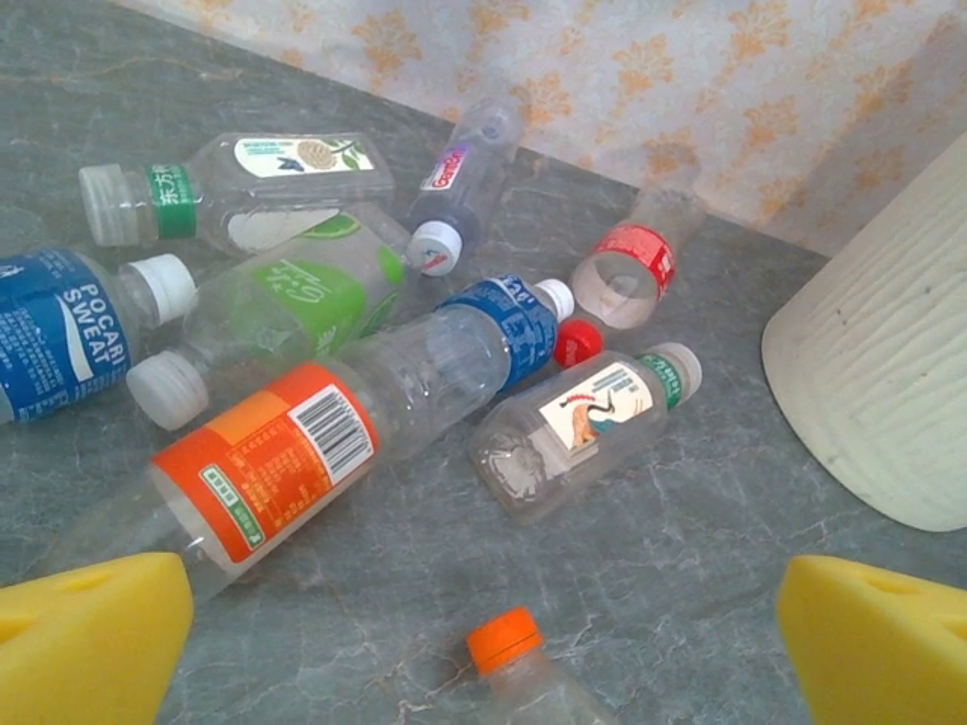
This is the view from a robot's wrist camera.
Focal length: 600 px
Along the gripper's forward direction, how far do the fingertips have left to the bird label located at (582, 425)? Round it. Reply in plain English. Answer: Close to 19 cm.
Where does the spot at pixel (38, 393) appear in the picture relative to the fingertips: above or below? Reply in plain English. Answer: In the picture, the spot at pixel (38, 393) is above the fingertips.
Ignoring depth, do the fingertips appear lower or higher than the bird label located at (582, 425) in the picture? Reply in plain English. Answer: The fingertips are lower in the picture.
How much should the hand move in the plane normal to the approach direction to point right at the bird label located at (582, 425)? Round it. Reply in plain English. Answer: It's 5 cm to the right and 9 cm down.
